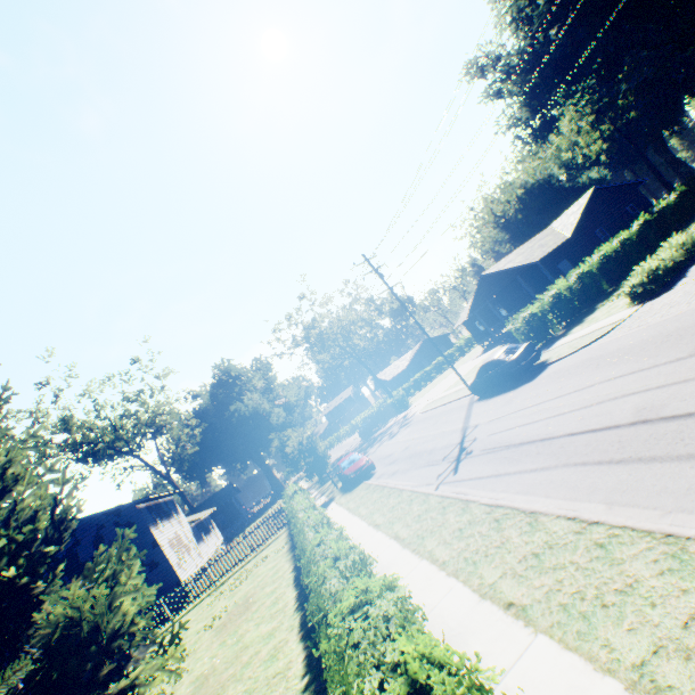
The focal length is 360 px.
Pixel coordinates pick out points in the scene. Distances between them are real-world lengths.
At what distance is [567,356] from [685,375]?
830 cm

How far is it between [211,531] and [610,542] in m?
46.7

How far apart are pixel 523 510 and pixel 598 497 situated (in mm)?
1460

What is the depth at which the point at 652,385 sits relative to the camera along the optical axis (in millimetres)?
8481

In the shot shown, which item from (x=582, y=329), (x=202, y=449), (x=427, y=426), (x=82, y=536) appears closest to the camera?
(x=582, y=329)

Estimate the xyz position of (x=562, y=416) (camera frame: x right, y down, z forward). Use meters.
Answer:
(6.22, 2.00, 10.46)

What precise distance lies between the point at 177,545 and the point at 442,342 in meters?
55.1

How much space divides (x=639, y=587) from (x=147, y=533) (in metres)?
32.5

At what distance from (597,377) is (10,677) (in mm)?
13538

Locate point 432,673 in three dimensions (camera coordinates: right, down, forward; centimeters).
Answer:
(66, 254, 283)

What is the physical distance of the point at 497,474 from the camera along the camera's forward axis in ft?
32.7

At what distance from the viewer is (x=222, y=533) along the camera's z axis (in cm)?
4845

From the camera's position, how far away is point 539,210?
58.9 m

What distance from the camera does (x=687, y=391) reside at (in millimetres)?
7289

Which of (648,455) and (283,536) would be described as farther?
(283,536)

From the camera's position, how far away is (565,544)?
5.65m

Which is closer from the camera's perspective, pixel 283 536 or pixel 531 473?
pixel 531 473

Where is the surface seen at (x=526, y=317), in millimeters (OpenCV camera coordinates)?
(10904, -1808, 21965)

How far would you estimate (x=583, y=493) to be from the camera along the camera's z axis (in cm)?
666

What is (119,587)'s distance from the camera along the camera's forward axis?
9.98 metres

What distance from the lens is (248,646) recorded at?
11.1m

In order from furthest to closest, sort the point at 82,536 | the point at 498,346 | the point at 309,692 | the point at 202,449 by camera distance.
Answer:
1. the point at 202,449
2. the point at 498,346
3. the point at 82,536
4. the point at 309,692
